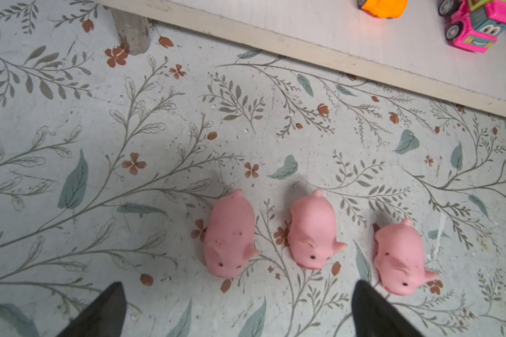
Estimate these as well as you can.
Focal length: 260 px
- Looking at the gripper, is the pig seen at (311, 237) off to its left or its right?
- Right.
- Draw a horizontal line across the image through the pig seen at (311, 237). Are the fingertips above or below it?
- Below.
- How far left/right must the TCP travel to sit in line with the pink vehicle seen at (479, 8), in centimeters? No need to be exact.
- Right by 17cm.
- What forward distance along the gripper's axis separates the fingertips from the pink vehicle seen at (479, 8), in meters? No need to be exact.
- 0.14m.
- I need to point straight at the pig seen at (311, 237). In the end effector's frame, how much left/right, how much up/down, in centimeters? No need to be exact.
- Right by 5cm; down by 4cm.
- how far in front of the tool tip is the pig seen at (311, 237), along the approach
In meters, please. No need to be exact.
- 0.07m.
